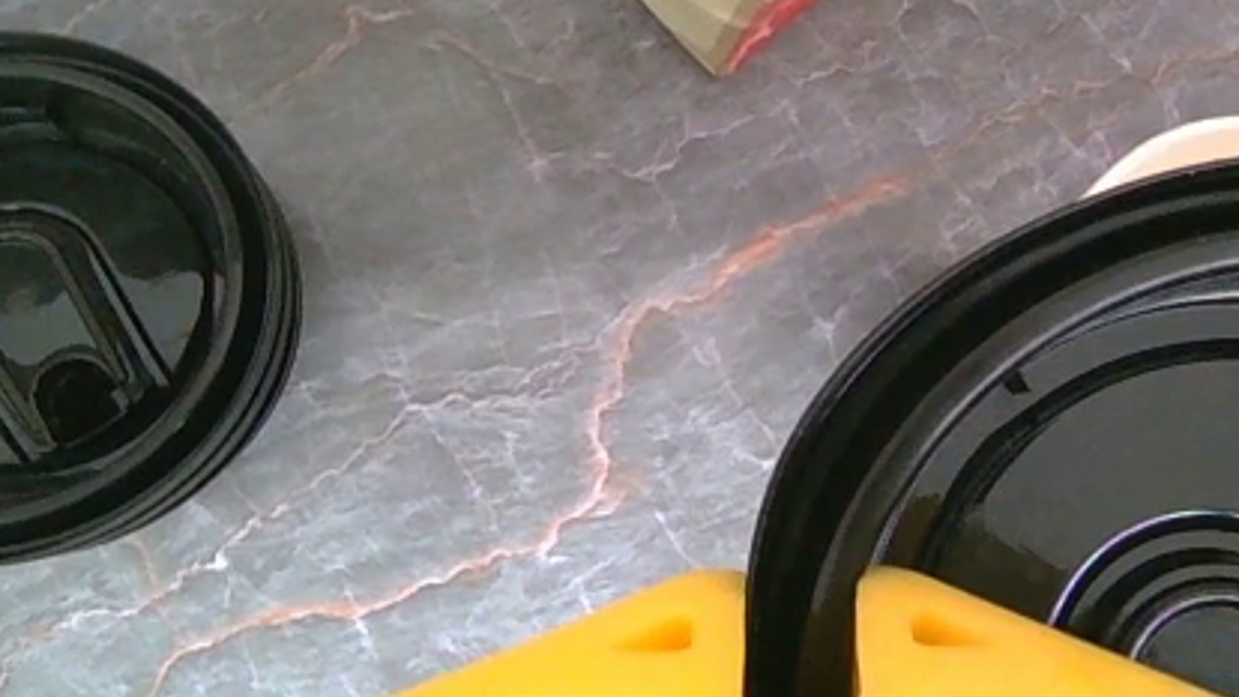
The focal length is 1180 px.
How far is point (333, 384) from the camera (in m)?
0.26
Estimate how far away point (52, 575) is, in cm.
23.7
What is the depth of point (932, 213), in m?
0.30
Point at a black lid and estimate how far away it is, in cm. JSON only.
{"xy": [70, 276], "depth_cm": 20.9}
